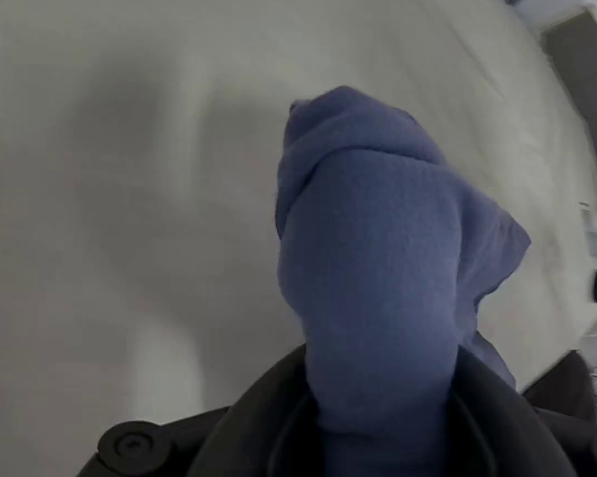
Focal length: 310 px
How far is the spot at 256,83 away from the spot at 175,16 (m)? Approximately 0.070 m.
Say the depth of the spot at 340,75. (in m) Approximately 0.232 m.
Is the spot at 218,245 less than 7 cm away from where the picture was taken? No.
